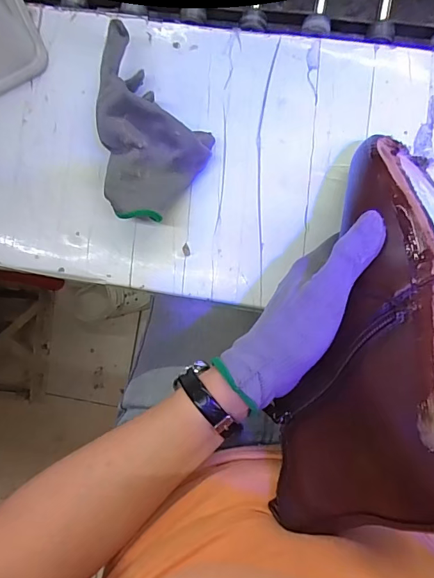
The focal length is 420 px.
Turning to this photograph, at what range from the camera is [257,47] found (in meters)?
0.363

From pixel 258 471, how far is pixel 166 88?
31.9cm

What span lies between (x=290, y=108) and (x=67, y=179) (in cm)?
20.3

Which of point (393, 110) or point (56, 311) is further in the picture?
point (56, 311)

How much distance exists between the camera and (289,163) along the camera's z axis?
1.177 ft

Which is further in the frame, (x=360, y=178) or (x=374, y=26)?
(x=374, y=26)

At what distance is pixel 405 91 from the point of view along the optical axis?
35.1 cm

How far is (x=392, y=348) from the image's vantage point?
0.728ft

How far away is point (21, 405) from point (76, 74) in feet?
3.538

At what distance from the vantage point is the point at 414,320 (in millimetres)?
223

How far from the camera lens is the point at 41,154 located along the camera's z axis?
0.376 m

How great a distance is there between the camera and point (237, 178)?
1.182 feet

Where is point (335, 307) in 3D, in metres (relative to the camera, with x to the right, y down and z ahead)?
(0.071, 0.011, 0.253)

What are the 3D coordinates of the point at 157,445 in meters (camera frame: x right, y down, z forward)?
(-0.036, 0.094, 0.254)

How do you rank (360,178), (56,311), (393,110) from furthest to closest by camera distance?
(56,311) > (393,110) > (360,178)

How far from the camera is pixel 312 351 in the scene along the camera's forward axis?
10.17 inches

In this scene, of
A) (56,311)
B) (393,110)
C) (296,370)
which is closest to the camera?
(296,370)

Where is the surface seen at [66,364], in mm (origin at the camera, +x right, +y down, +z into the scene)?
(-425, 213, 1201)

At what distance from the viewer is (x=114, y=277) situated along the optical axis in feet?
1.201

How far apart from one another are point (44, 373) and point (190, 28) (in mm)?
1066

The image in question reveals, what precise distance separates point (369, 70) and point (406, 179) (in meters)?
0.135

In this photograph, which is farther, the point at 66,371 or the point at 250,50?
the point at 66,371

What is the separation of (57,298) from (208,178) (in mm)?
932
